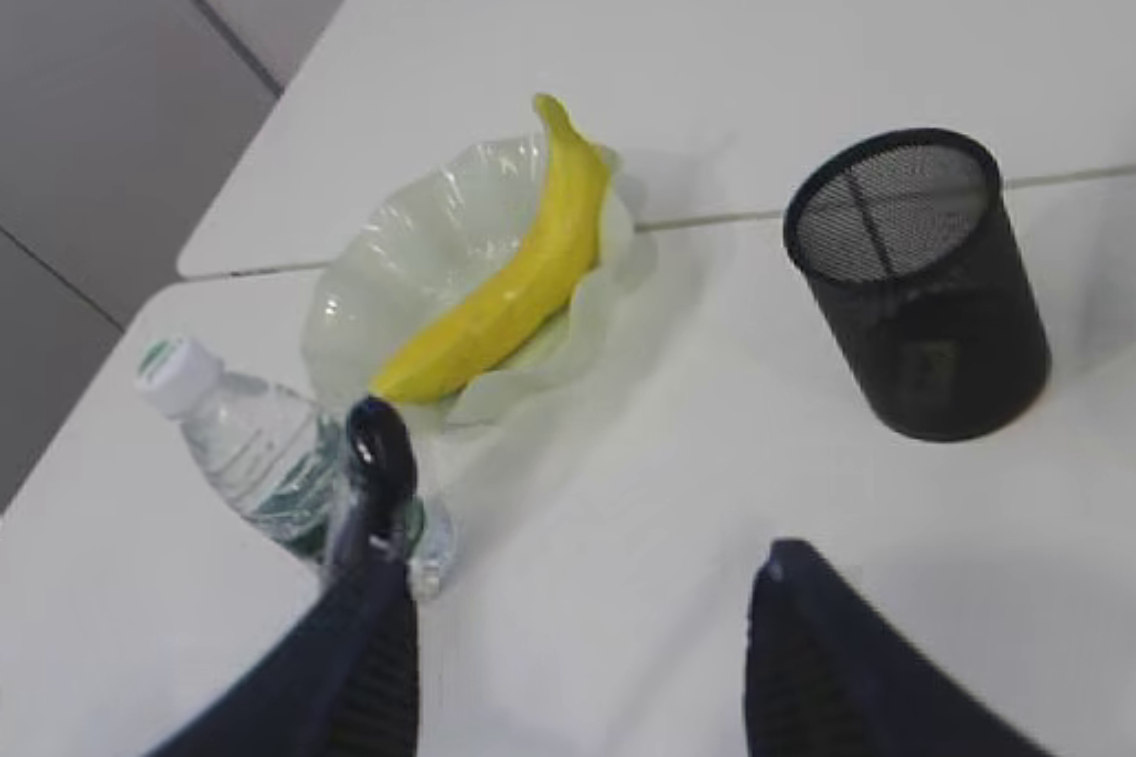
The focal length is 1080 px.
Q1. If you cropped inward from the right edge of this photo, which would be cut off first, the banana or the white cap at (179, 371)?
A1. The banana

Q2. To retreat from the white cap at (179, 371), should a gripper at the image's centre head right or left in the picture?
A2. Right

